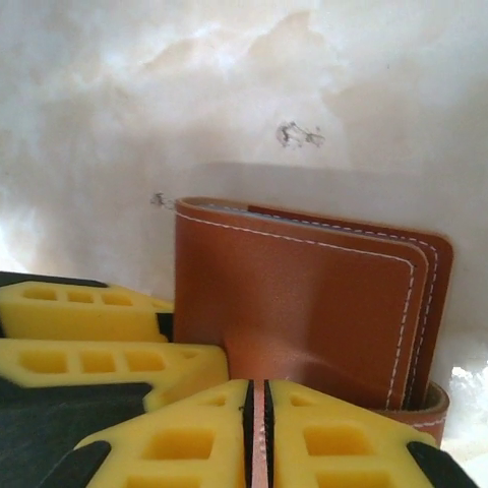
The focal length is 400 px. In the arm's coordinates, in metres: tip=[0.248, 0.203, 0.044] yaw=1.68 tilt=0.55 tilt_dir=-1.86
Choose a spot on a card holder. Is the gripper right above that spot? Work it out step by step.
Card holder: pixel (308, 295)
Where the gripper would land: (291, 364)
Error right in the image ≈ 0.004 m
Error up in the image ≈ 0.022 m
Image right, in the arm's axes = (cos(yaw), sin(yaw)) = (cos(1.68), sin(1.68)) = (-0.109, 0.994)
Image up, in the arm's axes = (-sin(yaw), cos(yaw)) = (-0.994, -0.109)
Move = error right × image right + error up × image up = 0.004 × (-0.109, 0.994) + 0.022 × (-0.994, -0.109) = (-0.022, 0.002) m
New position = tip + move = (0.248, 0.203) + (-0.022, 0.002) = (0.226, 0.205) m
Length of the move = √((-0.022)² + 0.002²) = 0.022 m
Lined up (within 0.02 m)? 0.022 ≥ 0.02, so no
